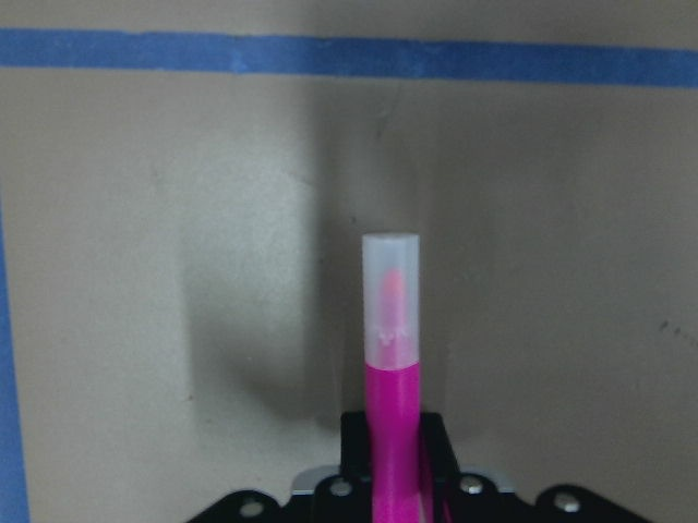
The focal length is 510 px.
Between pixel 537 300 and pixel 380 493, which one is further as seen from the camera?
pixel 537 300

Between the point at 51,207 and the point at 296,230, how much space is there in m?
0.069

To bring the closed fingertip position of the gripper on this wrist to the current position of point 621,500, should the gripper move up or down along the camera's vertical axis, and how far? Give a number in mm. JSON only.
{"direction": "down", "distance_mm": 19}

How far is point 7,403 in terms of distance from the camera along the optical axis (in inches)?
6.03

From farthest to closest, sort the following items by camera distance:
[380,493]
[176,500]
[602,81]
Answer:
[176,500]
[602,81]
[380,493]

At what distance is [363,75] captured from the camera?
13.8 cm

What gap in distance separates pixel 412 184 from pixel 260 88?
1.95 inches

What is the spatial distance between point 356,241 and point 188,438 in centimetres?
8.0

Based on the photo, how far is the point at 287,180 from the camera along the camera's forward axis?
0.143 meters

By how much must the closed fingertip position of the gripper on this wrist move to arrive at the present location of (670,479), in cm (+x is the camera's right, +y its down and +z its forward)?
(9.0, 1.2, 0.1)

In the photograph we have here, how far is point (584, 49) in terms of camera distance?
0.452 ft

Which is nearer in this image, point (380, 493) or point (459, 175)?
point (380, 493)

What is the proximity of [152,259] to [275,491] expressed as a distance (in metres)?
0.082

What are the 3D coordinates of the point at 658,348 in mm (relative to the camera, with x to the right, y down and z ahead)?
(93, 26, 153)

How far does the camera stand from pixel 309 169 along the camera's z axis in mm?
142

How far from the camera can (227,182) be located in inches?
5.61

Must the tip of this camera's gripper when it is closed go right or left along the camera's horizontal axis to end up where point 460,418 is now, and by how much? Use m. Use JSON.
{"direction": "right", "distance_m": 0.021}

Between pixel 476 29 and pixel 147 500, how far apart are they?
0.171 metres

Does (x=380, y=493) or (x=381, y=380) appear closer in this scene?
(x=380, y=493)

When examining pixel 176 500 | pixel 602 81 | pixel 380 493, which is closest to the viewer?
pixel 380 493

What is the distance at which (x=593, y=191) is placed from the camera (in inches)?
5.69

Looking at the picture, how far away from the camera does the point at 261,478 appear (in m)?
0.159

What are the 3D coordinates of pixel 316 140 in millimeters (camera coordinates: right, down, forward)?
(-10, -34, 141)

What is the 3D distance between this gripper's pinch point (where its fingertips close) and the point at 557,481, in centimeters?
5.4

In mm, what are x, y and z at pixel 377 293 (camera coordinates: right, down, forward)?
(7, 8, 138)

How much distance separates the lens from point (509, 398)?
156 mm
